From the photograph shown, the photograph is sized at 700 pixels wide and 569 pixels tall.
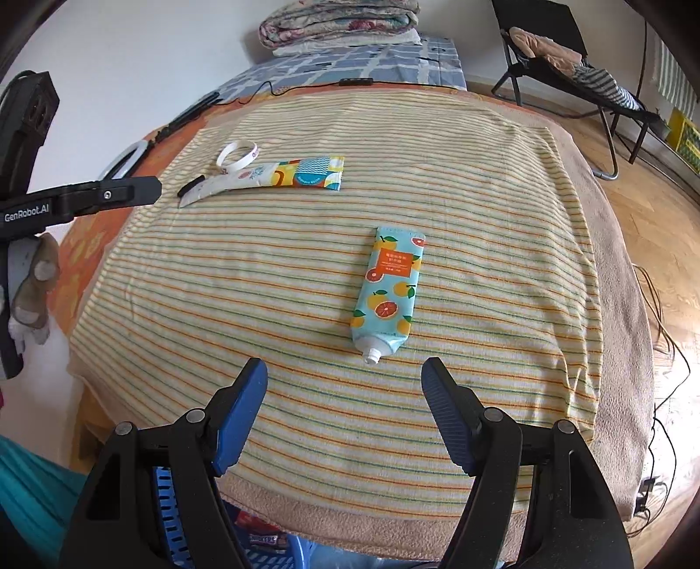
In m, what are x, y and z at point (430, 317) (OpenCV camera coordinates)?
(0.055, 0.017, 0.164)

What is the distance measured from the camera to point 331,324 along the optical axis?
0.17 m

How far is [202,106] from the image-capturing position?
1.674 feet

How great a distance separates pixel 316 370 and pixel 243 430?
0.269 ft

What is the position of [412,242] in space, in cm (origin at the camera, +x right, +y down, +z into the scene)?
(5.0, -3.5, 19.0)

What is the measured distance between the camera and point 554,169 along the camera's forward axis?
216 millimetres

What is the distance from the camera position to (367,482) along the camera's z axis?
0.12m

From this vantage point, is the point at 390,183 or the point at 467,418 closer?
the point at 467,418

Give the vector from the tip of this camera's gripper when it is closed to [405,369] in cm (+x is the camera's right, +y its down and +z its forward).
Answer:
(3.5, 1.0, 2.2)

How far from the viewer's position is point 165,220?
0.868 ft

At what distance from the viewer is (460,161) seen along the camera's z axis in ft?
0.75

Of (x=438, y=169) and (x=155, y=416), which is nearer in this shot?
(x=155, y=416)

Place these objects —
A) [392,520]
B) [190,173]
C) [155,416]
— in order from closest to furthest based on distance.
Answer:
[392,520]
[155,416]
[190,173]

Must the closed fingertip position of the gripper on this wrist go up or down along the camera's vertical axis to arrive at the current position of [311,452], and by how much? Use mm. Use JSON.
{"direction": "down", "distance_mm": 58}

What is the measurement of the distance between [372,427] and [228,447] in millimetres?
95

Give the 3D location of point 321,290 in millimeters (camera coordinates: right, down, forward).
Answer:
(-16, 0, 186)

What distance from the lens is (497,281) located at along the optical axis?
16.9 centimetres

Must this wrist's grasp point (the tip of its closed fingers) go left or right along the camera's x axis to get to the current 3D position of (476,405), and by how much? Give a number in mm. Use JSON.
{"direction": "right", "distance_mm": 43}

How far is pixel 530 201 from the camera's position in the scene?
0.652 feet

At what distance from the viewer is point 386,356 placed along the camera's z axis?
0.16m

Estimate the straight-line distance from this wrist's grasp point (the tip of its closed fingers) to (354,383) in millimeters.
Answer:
31

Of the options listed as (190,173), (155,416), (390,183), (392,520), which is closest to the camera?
(392,520)

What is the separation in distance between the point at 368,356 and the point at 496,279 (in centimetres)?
10.8

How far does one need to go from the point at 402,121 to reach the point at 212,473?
363 millimetres

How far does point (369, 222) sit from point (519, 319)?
13.5 centimetres

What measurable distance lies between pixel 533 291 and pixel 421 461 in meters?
0.14

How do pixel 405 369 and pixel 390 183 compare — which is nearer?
pixel 405 369
